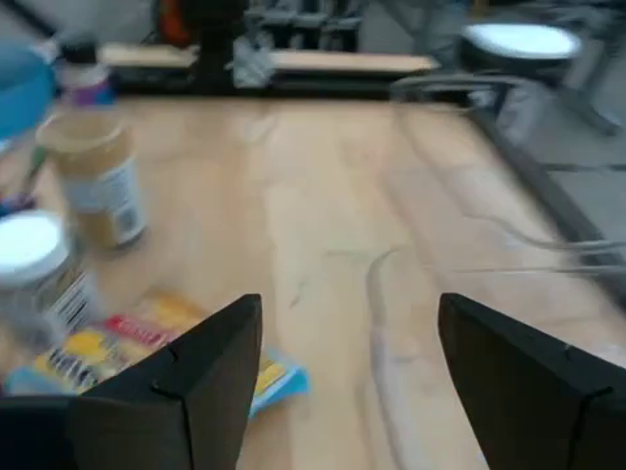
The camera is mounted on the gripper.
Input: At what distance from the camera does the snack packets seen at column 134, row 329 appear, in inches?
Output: 10.6 inches or so.
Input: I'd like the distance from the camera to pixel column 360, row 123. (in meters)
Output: Depth: 0.577 meters.
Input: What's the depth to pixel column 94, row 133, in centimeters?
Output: 30.6 centimeters, roughly.
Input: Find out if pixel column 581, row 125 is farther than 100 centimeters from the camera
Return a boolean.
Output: True
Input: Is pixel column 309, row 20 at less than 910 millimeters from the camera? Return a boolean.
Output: False
